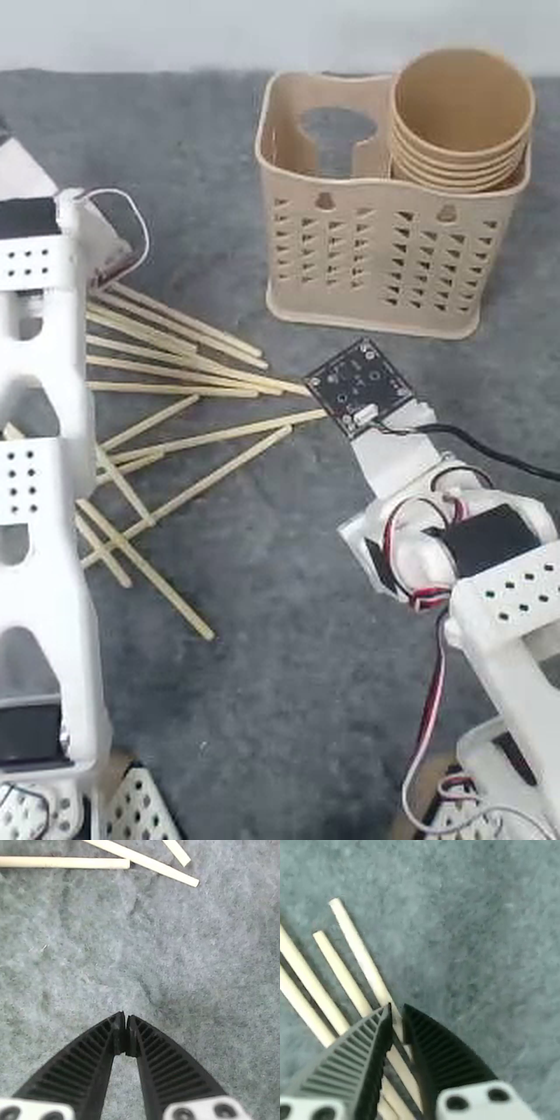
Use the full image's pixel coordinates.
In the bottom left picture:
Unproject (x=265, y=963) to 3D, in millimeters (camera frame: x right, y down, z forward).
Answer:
(80, -11, 166)

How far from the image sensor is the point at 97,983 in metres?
0.158

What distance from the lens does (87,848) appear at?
0.511 ft

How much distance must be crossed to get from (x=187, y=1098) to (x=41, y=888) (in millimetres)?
137

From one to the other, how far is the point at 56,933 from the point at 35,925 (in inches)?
0.49

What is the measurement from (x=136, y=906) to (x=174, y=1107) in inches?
4.65

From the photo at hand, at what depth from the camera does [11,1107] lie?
69 mm

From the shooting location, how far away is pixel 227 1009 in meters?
0.166

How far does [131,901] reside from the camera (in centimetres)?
15.9

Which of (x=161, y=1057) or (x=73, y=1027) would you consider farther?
(x=73, y=1027)

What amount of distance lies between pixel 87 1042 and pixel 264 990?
119 millimetres

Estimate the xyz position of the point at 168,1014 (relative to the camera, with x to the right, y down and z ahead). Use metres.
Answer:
(0.018, 0.021, 0.162)

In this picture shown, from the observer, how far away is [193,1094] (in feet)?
0.263

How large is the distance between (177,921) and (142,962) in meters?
0.033

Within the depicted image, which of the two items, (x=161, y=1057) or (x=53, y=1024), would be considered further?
(x=53, y=1024)

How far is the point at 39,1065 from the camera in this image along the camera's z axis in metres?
0.157

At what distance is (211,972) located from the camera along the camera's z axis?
6.44 inches

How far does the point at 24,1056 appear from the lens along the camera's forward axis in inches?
6.14

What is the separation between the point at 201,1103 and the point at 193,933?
0.111 meters

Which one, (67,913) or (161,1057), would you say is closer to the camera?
(161,1057)

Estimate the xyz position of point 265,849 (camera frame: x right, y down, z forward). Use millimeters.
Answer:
(78, -82, 164)
